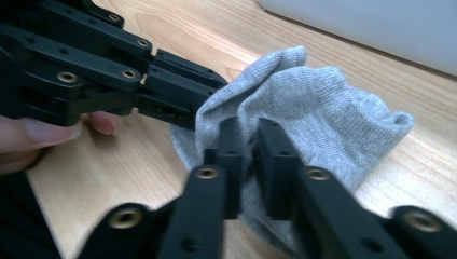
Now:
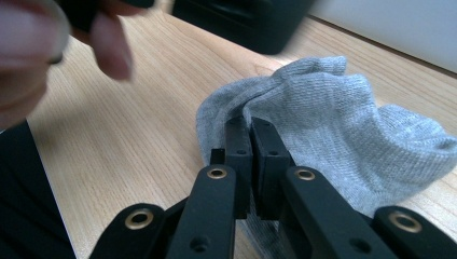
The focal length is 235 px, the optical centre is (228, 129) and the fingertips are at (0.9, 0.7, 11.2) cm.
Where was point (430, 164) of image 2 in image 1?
[397, 138]
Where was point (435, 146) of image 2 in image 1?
[395, 121]
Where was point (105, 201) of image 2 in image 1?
[90, 210]
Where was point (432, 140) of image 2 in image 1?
[393, 117]
